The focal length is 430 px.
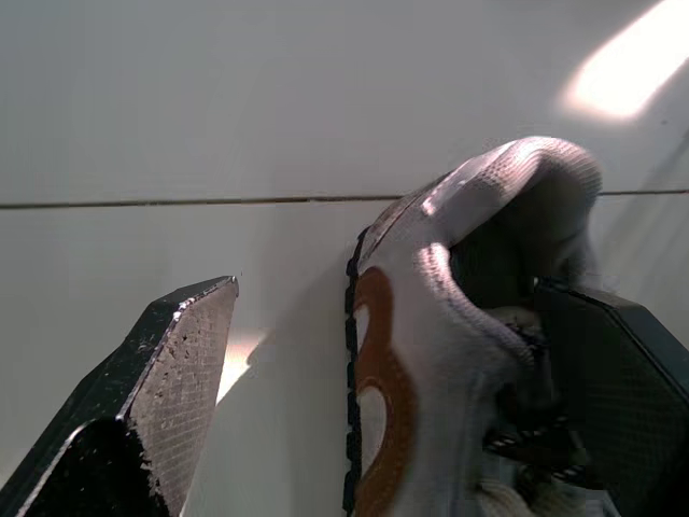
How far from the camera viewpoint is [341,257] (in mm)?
155

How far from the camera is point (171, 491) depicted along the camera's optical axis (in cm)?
6.8

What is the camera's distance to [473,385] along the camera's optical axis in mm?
83

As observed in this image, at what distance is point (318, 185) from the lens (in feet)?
0.522

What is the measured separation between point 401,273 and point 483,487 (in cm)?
4.8

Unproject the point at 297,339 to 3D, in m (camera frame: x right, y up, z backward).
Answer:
(-0.016, -0.028, -0.141)

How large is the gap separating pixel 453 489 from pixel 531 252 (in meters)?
0.061

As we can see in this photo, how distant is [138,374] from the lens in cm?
6.1

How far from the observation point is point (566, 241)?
105 mm

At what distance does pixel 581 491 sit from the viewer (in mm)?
79

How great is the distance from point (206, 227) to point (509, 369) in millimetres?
109

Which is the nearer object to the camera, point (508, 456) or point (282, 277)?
point (508, 456)

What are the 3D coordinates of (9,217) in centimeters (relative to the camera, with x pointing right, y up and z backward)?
(-10.6, 1.2, -13.1)

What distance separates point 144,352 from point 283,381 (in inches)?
2.92

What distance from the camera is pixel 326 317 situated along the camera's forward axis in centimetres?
14.6

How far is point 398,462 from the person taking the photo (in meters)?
0.095

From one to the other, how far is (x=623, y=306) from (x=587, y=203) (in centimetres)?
3.2

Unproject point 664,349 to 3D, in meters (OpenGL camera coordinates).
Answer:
(0.049, -0.015, -0.065)

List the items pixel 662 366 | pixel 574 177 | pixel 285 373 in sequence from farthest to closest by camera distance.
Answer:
pixel 285 373
pixel 574 177
pixel 662 366

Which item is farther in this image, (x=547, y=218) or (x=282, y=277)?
(x=282, y=277)

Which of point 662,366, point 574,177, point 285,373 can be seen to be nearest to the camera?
point 662,366
